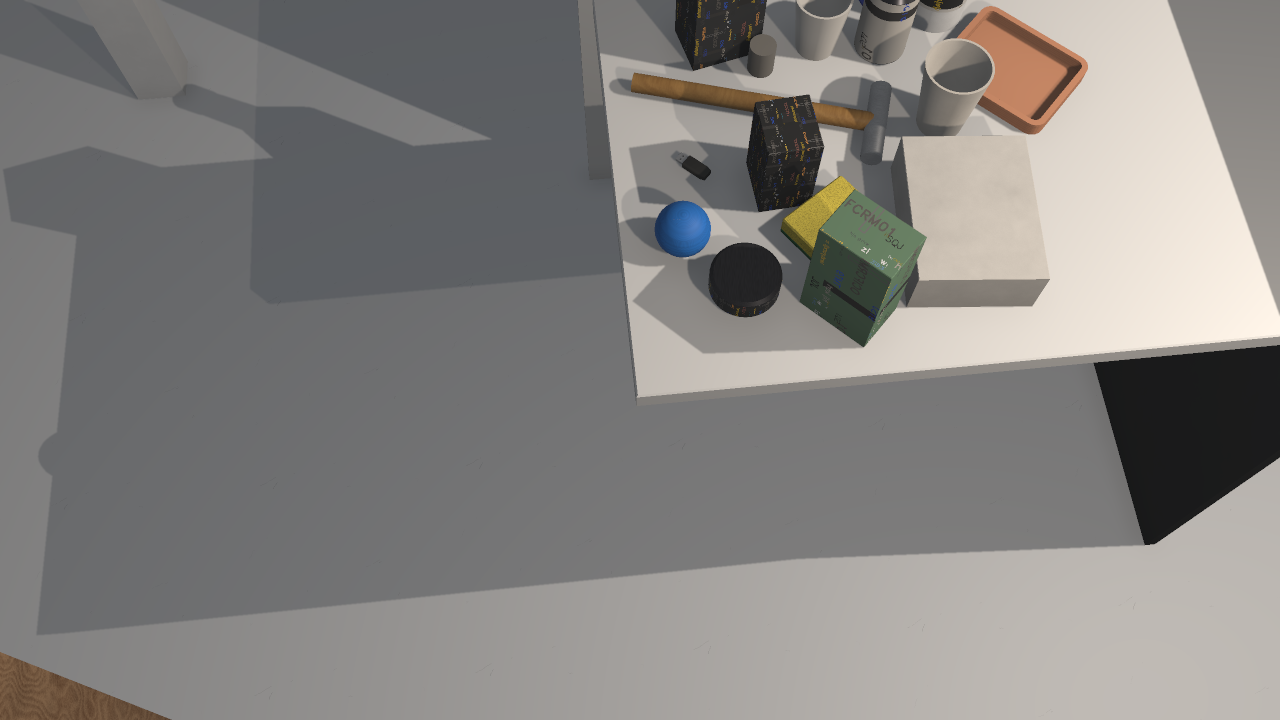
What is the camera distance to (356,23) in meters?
2.776

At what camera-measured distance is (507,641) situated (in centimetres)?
220.0

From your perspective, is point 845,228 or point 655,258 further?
point 655,258

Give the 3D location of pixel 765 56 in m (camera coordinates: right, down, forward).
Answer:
(0.158, -0.381, 1.520)

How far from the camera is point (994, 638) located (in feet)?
7.231

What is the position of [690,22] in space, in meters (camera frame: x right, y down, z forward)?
(0.063, -0.419, 1.504)

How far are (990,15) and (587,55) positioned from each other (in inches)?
33.53

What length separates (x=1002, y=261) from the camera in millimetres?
1371

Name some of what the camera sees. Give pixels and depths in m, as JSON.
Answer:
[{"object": "can", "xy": [745, 279], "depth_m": 1.400}, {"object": "box", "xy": [860, 267], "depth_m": 1.273}]

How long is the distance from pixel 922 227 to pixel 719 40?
36.2cm

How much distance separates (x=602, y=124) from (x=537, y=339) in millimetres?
451

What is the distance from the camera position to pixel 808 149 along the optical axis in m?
1.368

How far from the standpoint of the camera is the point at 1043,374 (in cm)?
241.9

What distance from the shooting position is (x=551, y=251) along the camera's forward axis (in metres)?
2.532

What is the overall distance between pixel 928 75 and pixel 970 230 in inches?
7.67

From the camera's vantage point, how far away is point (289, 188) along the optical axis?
2594 mm

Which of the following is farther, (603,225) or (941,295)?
(603,225)

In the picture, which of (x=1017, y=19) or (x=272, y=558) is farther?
(x=272, y=558)
